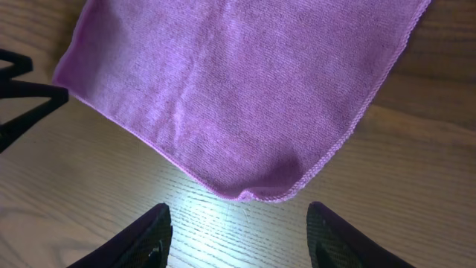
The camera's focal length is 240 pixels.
[INFO] gripper-frame offset to the cloth at pixel 239,81: right by 2 millimetres, up by 23 millimetres and forward by 146 millimetres
